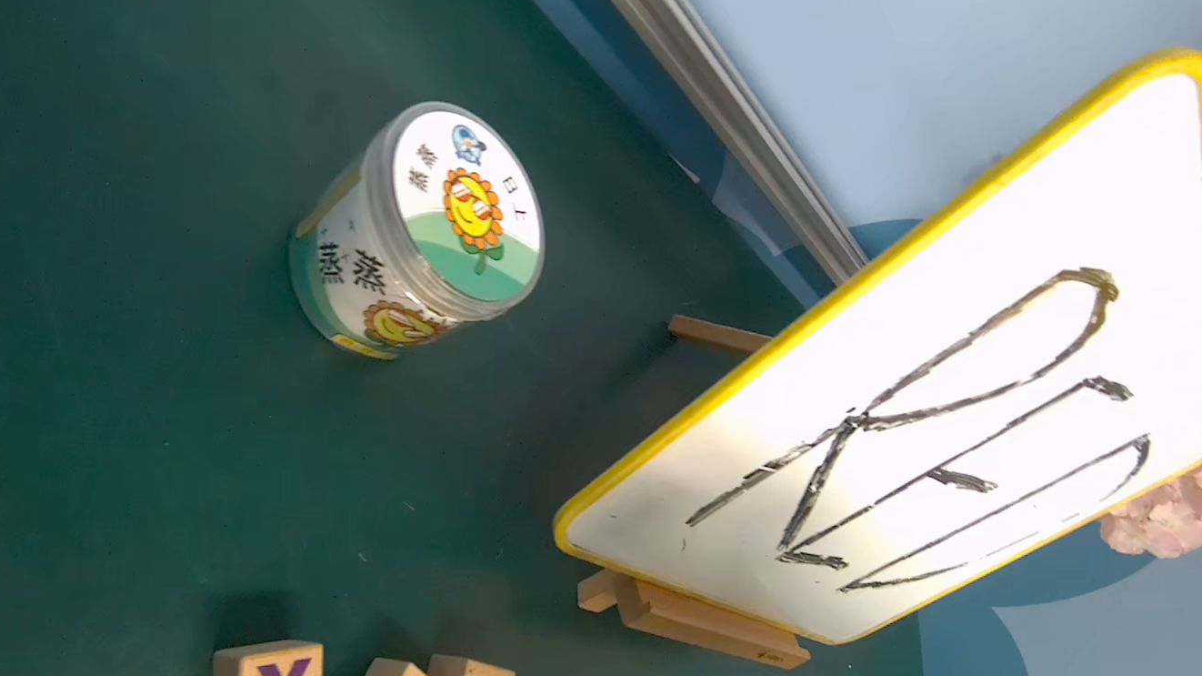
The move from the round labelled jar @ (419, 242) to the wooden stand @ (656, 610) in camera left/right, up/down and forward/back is 10.4cm to the right, 16.2cm down and 9.7cm forward.
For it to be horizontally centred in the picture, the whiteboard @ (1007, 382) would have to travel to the left.
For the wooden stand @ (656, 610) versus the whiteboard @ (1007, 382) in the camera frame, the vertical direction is down.
